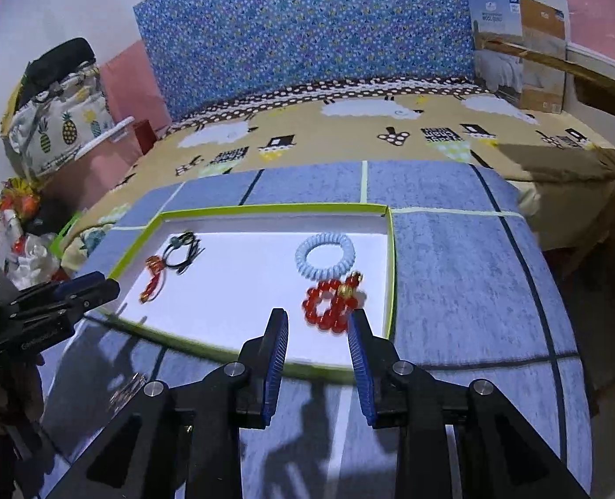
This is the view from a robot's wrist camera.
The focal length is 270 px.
Pixel (501, 382) is at a depth of 12.8 cm.
The z-distance from the camera to pixel (307, 254) is 24.7 cm.
Of pixel (142, 174) and pixel (391, 127), the shallower in depth is pixel (391, 127).
The camera's distance to pixel (98, 342) is greater than its distance to pixel (415, 406) by 15.2 cm.
The range from the camera to pixel (401, 111) is 74.9 cm.
